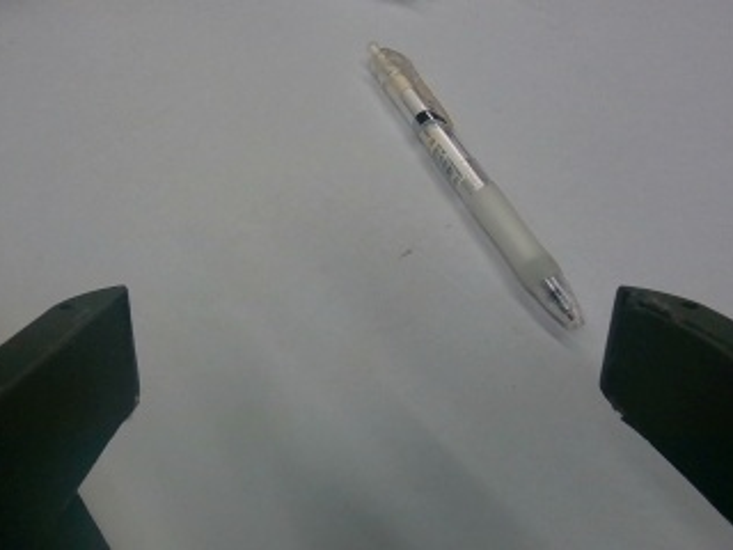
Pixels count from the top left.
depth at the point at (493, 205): 17.9 cm
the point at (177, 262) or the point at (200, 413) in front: The point at (200, 413)
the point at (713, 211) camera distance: 18.2 cm
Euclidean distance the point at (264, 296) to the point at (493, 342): 7.4 cm
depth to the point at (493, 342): 15.5 cm
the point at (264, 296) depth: 16.2 cm
